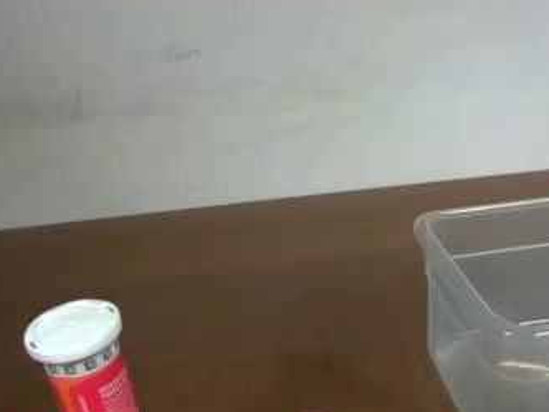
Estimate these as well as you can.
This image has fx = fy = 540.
1. Do you know how wide the white cap is?
1: 2 cm
2: 3 cm
2
2. Give me the range from the camera to the white cap.
1: 20 cm
2: 14 cm
3: 28 cm
1
